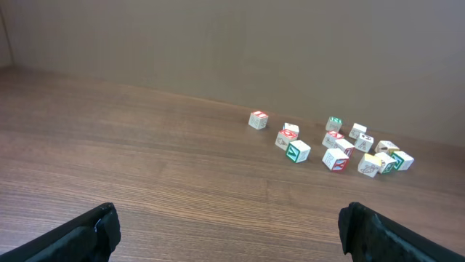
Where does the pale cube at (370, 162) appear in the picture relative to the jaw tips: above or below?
above
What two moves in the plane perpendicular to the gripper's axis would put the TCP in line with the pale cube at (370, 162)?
right: 0.258m; down: 0.174m
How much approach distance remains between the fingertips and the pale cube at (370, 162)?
around 0.300m
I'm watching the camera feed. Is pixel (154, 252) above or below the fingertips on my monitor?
below
